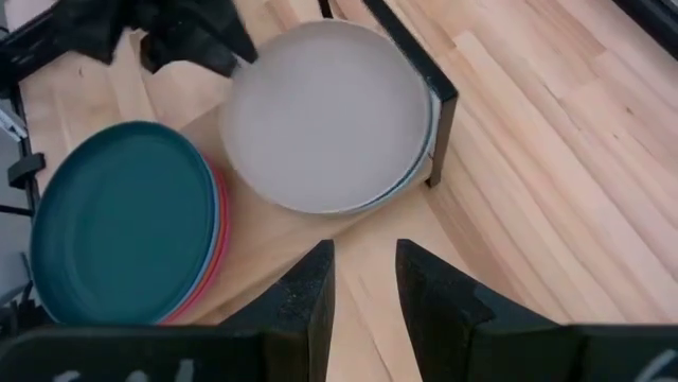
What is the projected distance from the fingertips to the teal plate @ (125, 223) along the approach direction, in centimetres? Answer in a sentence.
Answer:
Moving straight along its axis, the tool tip reaches the level of the teal plate @ (125, 223) after 21.5 centimetres.
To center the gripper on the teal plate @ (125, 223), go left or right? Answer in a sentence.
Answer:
Measured against the claw, the teal plate @ (125, 223) lies left.
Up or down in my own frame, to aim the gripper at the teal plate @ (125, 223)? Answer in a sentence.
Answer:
To aim directly at the teal plate @ (125, 223), the end effector must shift, in its own frame, down.
